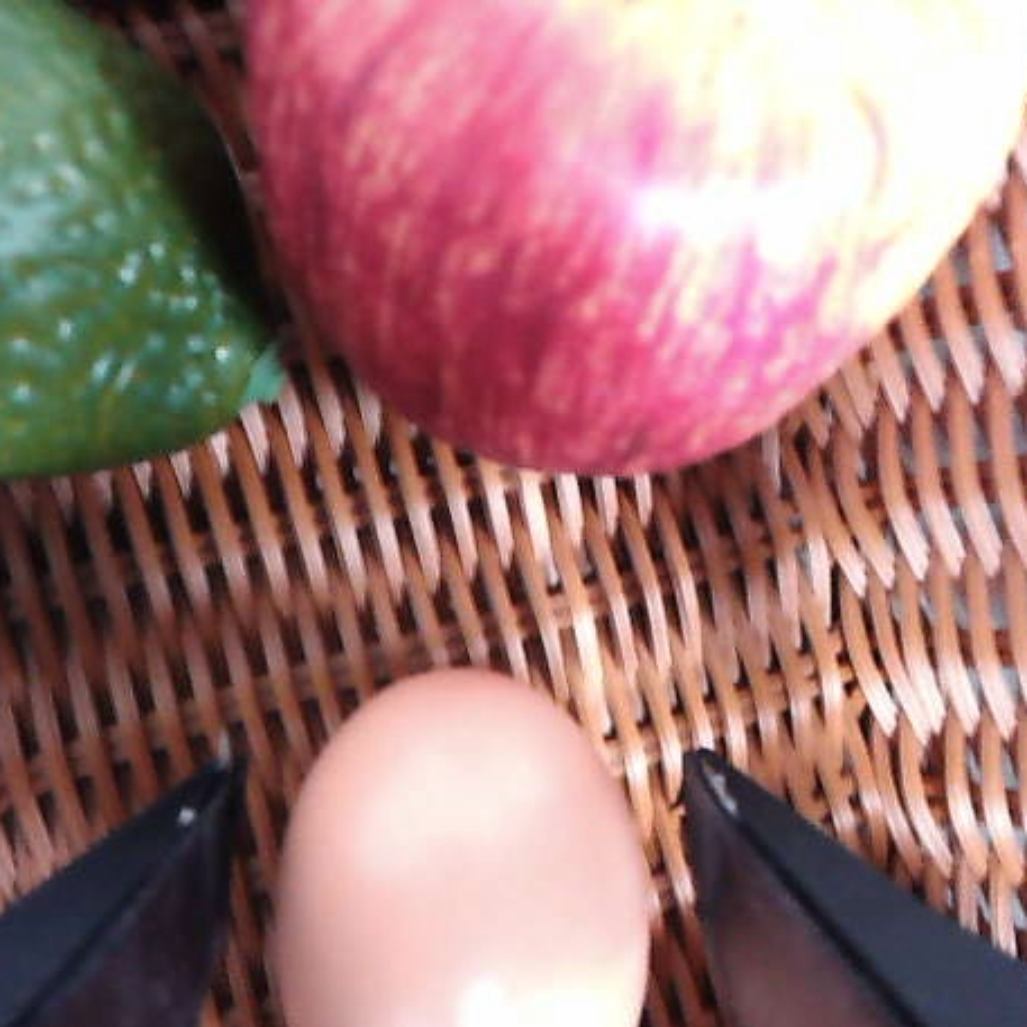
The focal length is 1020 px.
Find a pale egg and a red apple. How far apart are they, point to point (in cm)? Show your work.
Pale egg: pixel (461, 897), depth: about 10.5 cm
Red apple: pixel (592, 230), depth: about 7.4 cm
Offset across the image: about 6.0 cm
Depth offset = 10.5 - 7.4 = 3.1 cm
Distance = sqrt(offset across the image^2 + depth offset^2) = sqrt(6.0^2 + 3.1^2) = 6.8 cm
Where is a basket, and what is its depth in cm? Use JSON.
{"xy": [897, 605], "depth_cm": 14.4}
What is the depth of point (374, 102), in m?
0.07
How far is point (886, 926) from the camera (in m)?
0.08
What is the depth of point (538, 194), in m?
0.07
